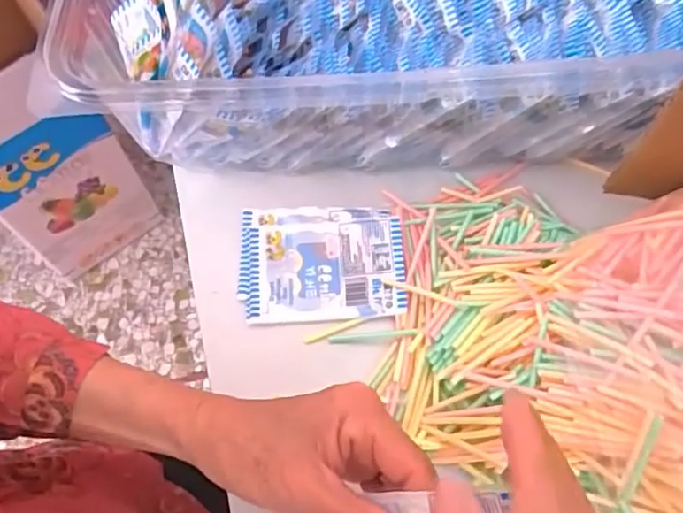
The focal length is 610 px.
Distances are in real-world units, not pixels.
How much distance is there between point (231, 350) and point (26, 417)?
12.9 centimetres

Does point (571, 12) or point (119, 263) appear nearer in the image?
point (571, 12)

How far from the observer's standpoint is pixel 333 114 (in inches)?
15.23

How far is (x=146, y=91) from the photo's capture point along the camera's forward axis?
1.090 feet

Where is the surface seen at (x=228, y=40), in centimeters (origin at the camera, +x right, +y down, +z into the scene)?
(-7.2, -13.9, 39.0)

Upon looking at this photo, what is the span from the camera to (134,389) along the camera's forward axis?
0.30 m

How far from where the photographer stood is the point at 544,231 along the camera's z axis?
398 millimetres

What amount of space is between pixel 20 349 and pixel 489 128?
31.4 cm

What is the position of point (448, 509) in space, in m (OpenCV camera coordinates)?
(0.034, 0.080, 0.191)

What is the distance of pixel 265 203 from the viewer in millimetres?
444

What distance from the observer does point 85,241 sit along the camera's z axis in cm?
107.2

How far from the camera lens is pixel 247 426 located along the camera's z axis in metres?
0.28

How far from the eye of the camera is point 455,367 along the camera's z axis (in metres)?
0.36

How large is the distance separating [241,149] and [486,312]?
199 millimetres

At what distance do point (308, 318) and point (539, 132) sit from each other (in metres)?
0.20

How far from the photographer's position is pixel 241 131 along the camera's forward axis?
0.40 meters

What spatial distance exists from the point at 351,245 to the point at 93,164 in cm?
68.0

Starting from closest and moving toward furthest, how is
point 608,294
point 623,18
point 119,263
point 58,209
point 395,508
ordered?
point 395,508 < point 608,294 < point 623,18 < point 58,209 < point 119,263

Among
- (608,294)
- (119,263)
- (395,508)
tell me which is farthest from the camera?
(119,263)

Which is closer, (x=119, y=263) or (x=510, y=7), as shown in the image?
(x=510, y=7)

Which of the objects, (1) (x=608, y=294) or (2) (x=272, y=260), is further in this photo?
(2) (x=272, y=260)

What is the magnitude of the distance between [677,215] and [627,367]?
8.9 cm

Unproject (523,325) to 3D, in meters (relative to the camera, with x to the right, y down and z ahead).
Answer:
(0.107, 0.040, 0.358)
